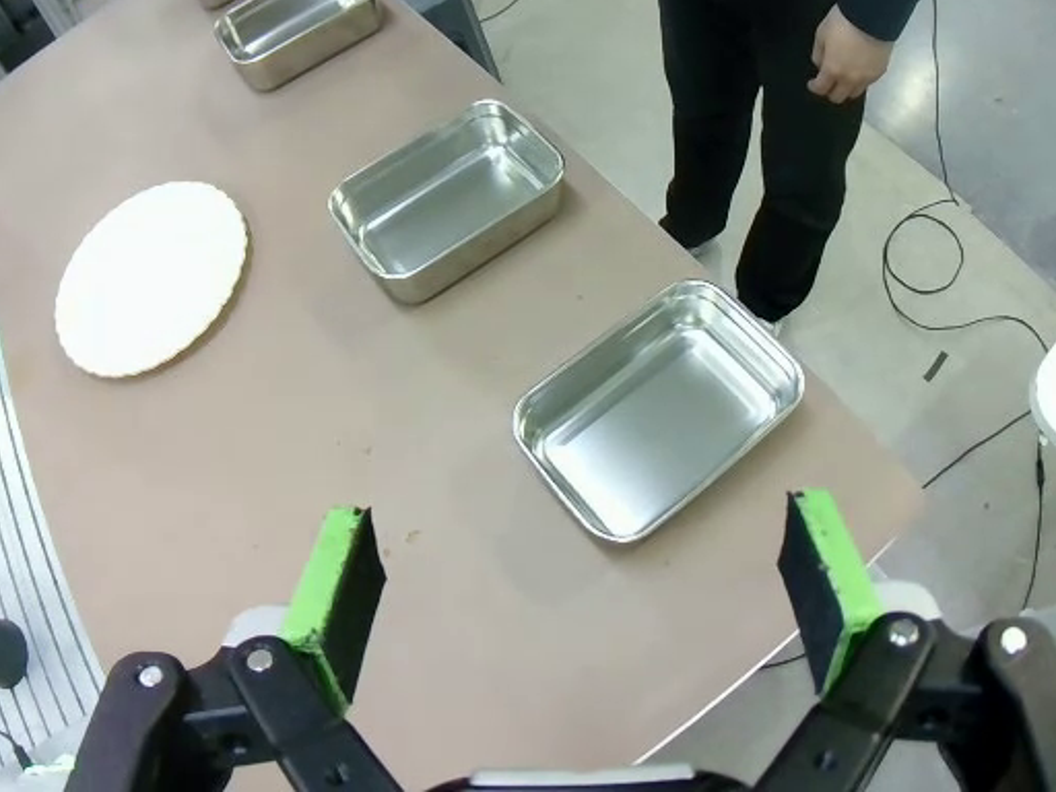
The span of the small shallow rectangular stainless-steel tray near x=679, y=390 along its longest direction is 7.4 inches.
Edge to edge, the small shallow rectangular stainless-steel tray near x=679, y=390 spans 5.2 inches.
The depth of the small shallow rectangular stainless-steel tray near x=679, y=390 is 21.9 inches.
